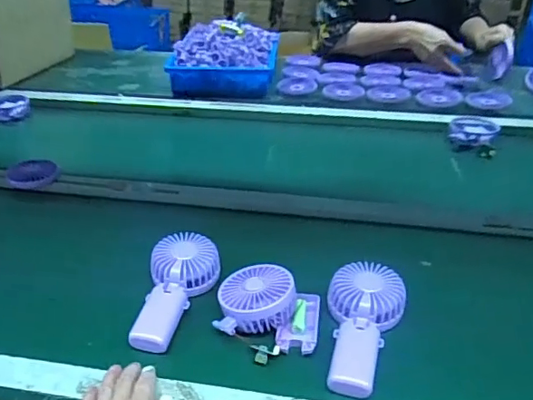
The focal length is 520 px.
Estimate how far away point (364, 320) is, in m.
0.555
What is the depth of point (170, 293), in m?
0.593
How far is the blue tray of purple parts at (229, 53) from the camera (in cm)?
128.7
